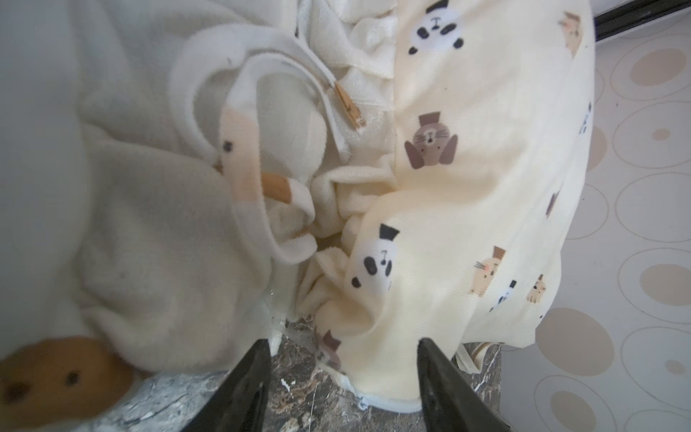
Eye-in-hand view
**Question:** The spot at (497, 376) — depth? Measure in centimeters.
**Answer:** 42.3 centimeters

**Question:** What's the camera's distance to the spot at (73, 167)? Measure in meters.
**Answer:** 0.068 meters

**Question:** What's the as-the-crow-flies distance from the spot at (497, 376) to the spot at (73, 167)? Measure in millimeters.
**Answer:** 569 millimeters

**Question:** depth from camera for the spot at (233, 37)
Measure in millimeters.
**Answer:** 85 millimeters

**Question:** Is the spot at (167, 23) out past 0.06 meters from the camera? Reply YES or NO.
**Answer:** YES

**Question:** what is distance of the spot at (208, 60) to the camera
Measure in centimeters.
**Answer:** 7.8 centimeters

